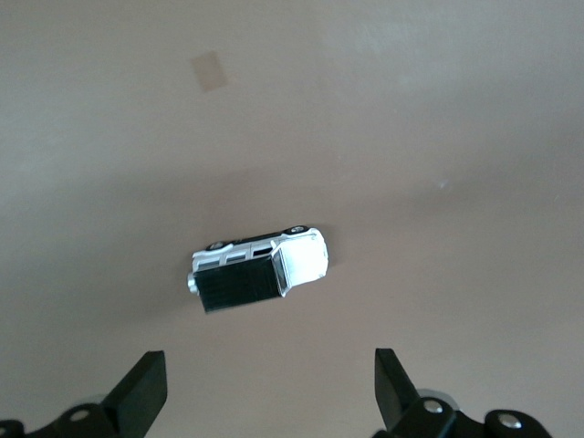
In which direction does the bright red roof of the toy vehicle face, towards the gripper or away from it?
The roof is dark, not red; it faces the gripper.

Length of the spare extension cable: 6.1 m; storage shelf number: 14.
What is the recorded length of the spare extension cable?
The recorded length of the spare extension cable is 6.1 m.

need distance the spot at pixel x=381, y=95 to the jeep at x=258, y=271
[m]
Approx. 0.196 m.

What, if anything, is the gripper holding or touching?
The gripper is not holding anything, as its two fingers are apart with nothing between them.

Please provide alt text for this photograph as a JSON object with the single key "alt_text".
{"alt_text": "A white toy vehicle with a dark roof lies on a plain, light brownish-grey surface, with two black gripper fingers at the lower edge."}

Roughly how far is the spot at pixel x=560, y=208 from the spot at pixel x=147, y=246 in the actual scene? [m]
Approx. 0.430 m.

